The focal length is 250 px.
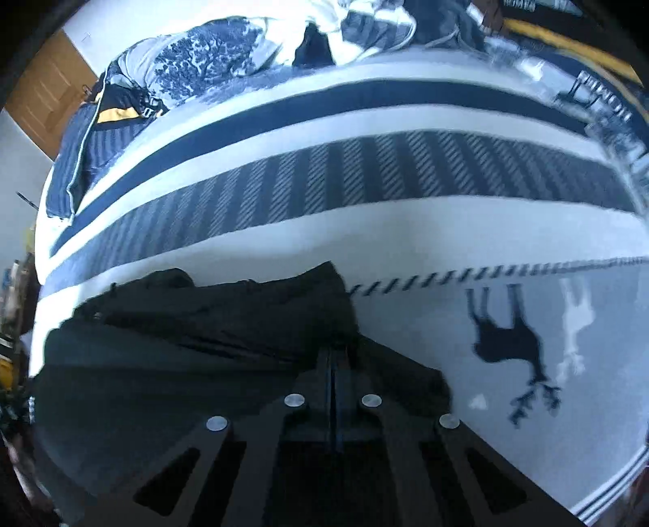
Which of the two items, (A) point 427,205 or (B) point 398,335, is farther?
(A) point 427,205

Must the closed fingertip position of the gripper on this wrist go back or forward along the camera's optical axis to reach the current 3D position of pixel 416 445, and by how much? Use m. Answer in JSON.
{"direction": "back", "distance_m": 0.072}

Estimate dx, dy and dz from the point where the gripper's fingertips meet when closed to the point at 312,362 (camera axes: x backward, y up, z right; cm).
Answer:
(-1.0, -0.8, -1.1)

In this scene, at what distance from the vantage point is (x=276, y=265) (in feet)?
0.642

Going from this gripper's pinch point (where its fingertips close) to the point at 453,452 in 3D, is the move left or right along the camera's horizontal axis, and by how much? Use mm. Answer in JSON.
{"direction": "right", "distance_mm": 34}

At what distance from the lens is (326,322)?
0.476ft

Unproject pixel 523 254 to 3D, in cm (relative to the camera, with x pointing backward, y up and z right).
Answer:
(-15.5, 2.5, 15.7)

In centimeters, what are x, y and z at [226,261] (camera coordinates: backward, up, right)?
(-20.8, 2.1, -9.1)

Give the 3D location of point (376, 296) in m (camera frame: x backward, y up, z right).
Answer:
(-0.169, -0.008, 0.032)

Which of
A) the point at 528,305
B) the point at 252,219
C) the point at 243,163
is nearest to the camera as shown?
the point at 528,305

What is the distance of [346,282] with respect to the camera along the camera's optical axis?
0.584 ft

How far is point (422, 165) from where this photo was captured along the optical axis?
0.666ft

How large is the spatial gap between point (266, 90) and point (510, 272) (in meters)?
0.462

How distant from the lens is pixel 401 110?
0.240 metres

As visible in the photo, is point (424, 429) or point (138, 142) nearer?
point (424, 429)

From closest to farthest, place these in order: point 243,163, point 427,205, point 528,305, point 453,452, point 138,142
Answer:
point 453,452, point 528,305, point 427,205, point 243,163, point 138,142

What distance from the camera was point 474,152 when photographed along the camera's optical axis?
19.9cm

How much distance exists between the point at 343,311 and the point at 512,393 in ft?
0.437

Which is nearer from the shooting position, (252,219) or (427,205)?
(427,205)

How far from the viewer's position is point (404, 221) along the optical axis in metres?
0.186

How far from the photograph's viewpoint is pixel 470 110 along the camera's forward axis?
8.86 inches

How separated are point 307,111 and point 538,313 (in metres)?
0.346

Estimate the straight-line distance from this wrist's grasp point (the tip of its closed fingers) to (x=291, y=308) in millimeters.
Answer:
40

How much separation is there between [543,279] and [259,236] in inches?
9.64

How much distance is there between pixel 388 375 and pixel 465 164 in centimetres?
20.4

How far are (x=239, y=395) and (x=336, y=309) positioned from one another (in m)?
0.081

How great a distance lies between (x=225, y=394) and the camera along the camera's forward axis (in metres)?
0.135
